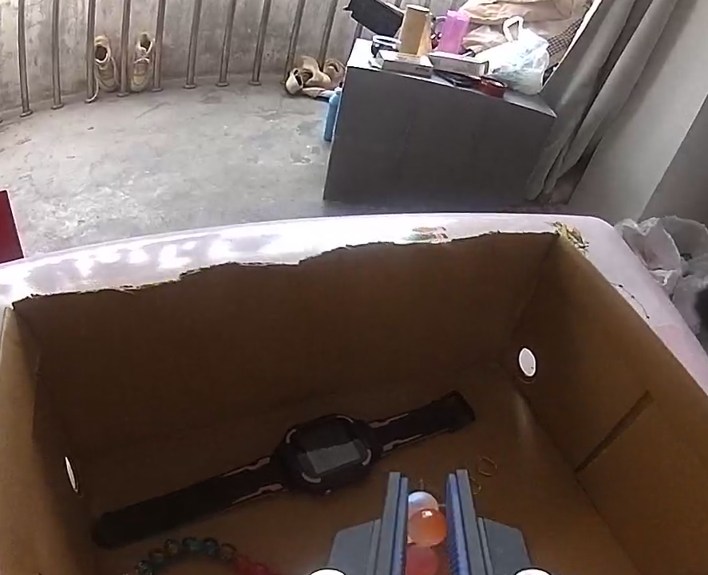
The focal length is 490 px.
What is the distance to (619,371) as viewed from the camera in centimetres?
23.4

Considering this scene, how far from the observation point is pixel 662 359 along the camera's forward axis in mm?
208

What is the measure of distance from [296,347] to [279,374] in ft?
0.064

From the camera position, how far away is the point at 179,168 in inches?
52.52

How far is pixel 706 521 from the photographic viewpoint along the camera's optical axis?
0.582 ft

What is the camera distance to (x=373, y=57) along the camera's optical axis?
3.683 feet

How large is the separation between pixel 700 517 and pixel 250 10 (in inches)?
80.77

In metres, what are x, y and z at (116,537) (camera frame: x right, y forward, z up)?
(-0.120, 0.196, -0.114)

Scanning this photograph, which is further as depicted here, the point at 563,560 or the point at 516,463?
the point at 516,463

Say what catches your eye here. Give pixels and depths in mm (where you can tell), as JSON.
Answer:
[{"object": "grey cabinet", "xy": [428, 135], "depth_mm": 1163}, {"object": "open cardboard box", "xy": [659, 474], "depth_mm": 207}, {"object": "multicoloured bead bracelet", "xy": [180, 561]}, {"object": "pink-orange bead bracelet", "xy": [426, 527]}, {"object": "black smartwatch", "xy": [316, 462], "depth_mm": 238}]

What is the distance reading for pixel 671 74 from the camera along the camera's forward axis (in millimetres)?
1076

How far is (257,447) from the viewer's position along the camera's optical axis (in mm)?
249

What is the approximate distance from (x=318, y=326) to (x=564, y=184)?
1467 millimetres

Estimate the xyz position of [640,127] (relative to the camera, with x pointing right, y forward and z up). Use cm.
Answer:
(80.6, 121.0, 50.7)

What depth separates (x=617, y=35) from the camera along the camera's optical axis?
1.122 meters

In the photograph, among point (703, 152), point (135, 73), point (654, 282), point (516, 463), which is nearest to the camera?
point (516, 463)

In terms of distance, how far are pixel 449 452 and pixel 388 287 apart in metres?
0.107

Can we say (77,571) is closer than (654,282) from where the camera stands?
Yes
